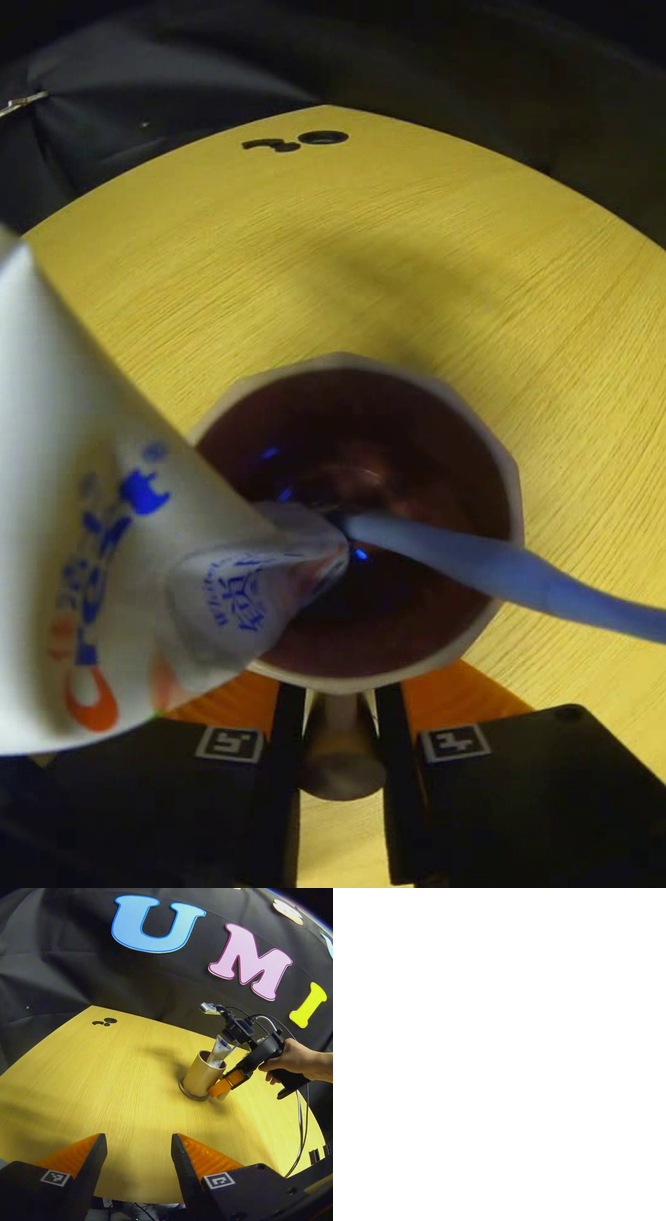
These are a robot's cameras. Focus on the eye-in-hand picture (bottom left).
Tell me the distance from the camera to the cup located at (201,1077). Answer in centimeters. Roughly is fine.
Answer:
35 centimetres
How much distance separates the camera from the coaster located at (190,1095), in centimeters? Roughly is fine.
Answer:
37 centimetres
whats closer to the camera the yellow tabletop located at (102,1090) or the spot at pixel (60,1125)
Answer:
The spot at pixel (60,1125)
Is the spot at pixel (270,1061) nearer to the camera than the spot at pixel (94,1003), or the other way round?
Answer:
The spot at pixel (270,1061)
